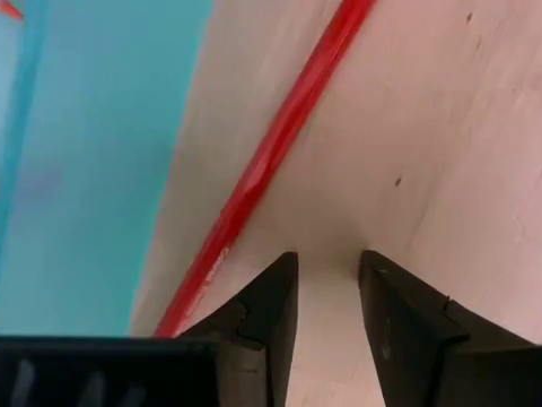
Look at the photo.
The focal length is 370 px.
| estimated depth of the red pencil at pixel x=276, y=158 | 10.3cm |
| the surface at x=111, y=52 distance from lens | 10.3cm |
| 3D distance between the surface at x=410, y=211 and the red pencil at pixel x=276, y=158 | 4.1cm |
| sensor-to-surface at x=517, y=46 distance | 9.2cm |
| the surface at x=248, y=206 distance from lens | 10.6cm |
